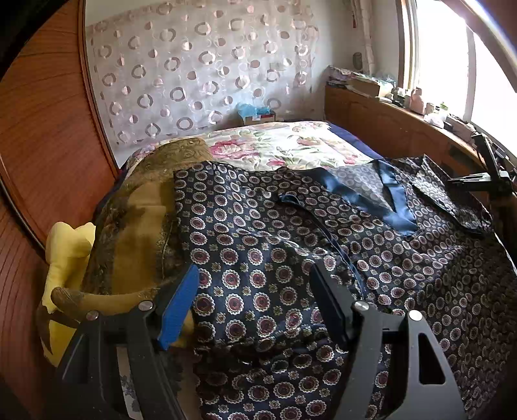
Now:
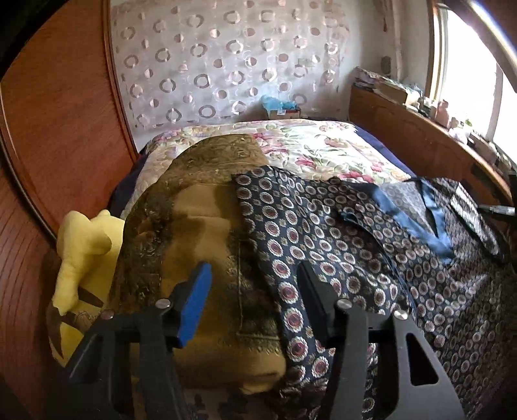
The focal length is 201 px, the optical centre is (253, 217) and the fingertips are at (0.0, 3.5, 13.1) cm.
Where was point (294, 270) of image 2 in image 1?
[212, 240]
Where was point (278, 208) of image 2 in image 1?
[209, 193]
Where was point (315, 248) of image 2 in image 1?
[245, 226]
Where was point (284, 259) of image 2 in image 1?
[204, 232]
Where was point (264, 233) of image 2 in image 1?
[190, 212]
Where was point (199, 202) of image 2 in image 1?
[146, 195]
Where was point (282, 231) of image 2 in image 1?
[208, 211]
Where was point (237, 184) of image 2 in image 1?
[176, 178]
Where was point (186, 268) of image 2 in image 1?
[130, 245]
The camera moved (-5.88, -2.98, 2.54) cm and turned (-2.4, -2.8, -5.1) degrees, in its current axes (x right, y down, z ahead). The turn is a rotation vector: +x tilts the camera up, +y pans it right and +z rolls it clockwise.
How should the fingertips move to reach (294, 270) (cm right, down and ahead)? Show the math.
Same point in image 1: (212, 240)
Lens distortion: small
Without the rotation = (212, 240) rotated by (2.4, 2.8, 5.1) degrees = (221, 228)
Parallax in x = 221 − 294 = -73 px
Pixels from centre = 221 − 253 = -32 px
Depth = (focal length × move right − pixels from centre × move ahead) / parallax = (201 × (-5.88) − (-32) × 2.54) / (-73) = (-1181.88 − (-81.28)) / (-73) = -1100.6 / (-73) = 15.1 cm
Right of the camera ≈ 3.2 cm
Down from the camera ≈ 4.2 cm
Offset = (right, down, depth) − fingertips = (3.2, 4.2, 15.1) − (0.0, 3.5, 13.1) = (3.2, 0.7, 2.0) cm
If I closed now, would that point be between the fingertips? no
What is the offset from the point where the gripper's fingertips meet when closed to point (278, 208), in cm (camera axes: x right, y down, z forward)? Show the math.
Same point in image 1: (209, 193)
Lens distortion: small
Without the rotation = (209, 193) rotated by (2.4, 2.8, 5.1) degrees = (222, 181)
Parallax in x = 222 − 278 = -56 px
Pixels from centre = 222 − 253 = -31 px
Depth = (focal length × move right − pixels from centre × move ahead) / parallax = (201 × (-5.88) − (-31) × 2.54) / (-56) = (-1181.88 − (-78.74)) / (-56) = -1103.14 / (-56) = 19.7 cm
Right of the camera = (x − centre x) × depth / focal length = (278 − 253) × 19.7 / 201 = 2.5 cm
Down from the camera = (y − centre y) × depth / focal length = (208 − 217) × 19.7 / 201 = -0.9 cm
Offset = (right, down, depth) − fingertips = (2.5, -0.9, 19.7) − (0.0, 3.5, 13.1) = (2.5, -4.4, 6.6) cm
If I closed now, would that point be between the fingertips? no
